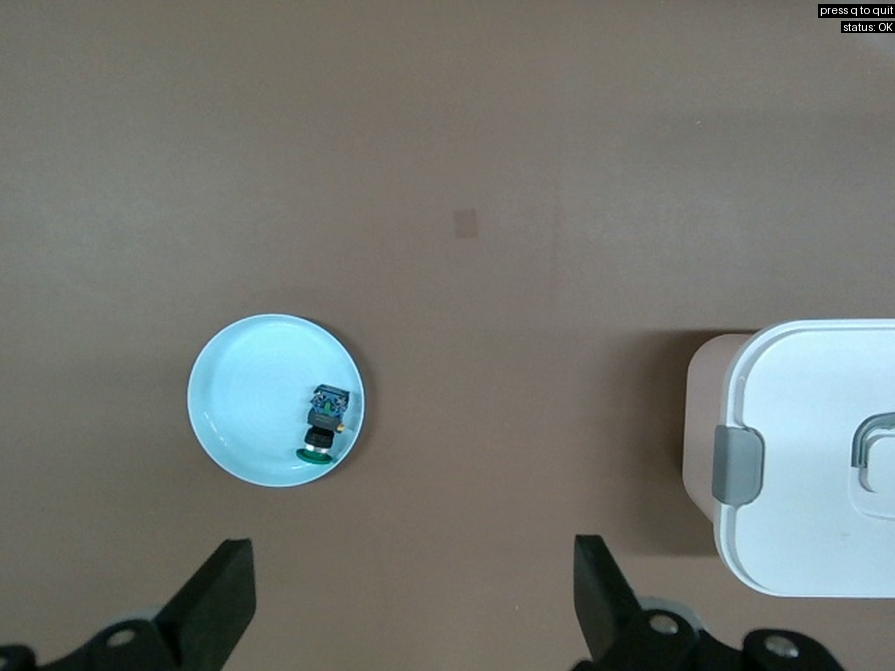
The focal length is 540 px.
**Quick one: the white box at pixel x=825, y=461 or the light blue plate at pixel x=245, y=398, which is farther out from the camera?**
The light blue plate.

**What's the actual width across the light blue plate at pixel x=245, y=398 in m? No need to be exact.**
0.18 meters.

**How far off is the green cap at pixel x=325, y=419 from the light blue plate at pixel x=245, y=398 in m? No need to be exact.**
0.10 meters.

